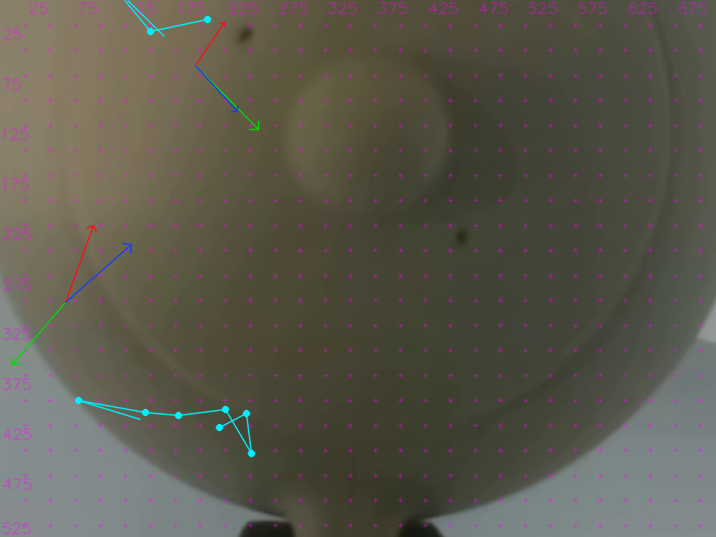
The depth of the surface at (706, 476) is 15.4 inches.
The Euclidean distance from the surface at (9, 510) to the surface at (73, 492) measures 0.9 inches.
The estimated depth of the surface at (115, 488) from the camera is 14.7 inches.
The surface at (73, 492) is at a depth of 14.6 inches.
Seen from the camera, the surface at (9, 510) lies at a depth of 14.3 inches.
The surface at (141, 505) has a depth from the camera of 14.7 inches.
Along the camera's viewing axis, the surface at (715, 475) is 15.4 inches out.
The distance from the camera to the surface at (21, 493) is 14.4 inches.
